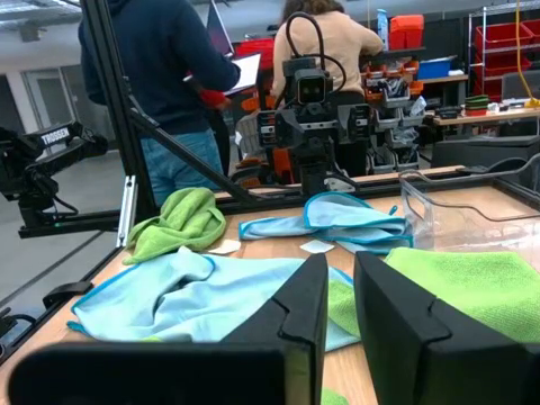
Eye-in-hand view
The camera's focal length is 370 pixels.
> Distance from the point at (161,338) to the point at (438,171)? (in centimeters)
72.2
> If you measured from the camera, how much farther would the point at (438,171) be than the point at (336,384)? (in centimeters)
53.0
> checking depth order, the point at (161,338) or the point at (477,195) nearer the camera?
point at (161,338)
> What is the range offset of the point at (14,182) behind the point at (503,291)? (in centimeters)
47.9
